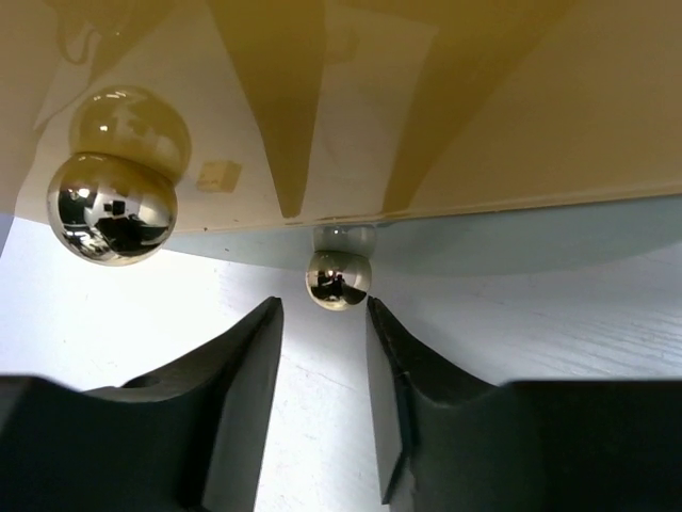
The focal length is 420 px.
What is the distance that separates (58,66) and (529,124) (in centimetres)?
6.9

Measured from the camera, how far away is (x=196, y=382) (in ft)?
0.25

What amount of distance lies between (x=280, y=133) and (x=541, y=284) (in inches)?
5.02

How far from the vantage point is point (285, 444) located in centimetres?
21.5

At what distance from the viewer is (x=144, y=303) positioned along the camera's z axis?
33.0 centimetres

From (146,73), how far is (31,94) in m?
0.03

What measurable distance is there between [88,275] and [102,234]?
383 mm

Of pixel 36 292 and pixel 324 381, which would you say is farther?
pixel 36 292

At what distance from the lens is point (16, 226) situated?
0.59 metres

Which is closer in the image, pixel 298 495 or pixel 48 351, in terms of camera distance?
pixel 298 495

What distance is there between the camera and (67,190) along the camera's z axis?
0.253 ft

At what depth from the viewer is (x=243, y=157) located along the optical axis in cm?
8.0

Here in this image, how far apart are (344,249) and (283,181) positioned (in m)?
0.06

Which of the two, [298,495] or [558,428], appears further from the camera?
[298,495]

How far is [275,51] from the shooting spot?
52 mm

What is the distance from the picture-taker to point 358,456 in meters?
0.19

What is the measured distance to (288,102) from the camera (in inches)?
2.45

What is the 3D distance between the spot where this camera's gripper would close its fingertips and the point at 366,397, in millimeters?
66

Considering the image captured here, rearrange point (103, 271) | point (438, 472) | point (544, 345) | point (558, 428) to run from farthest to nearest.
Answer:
point (103, 271) > point (544, 345) > point (438, 472) > point (558, 428)

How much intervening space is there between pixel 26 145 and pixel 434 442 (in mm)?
98

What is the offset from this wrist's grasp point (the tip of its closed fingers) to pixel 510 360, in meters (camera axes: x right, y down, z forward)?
(0.071, 0.021, 0.010)

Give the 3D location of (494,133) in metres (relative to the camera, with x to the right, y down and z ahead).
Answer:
(0.023, -0.019, 0.061)

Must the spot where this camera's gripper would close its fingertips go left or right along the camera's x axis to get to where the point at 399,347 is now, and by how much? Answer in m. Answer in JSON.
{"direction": "right", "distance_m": 0.020}

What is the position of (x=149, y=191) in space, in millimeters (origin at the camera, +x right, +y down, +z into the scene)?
(-38, -14, 82)

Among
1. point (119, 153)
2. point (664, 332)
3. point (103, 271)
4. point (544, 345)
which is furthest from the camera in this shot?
point (103, 271)

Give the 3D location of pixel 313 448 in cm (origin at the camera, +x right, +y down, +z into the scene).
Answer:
(-1.3, 9.1, 20.4)

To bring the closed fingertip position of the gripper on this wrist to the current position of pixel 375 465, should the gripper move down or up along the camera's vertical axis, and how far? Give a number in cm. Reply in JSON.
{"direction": "down", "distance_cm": 7.3}
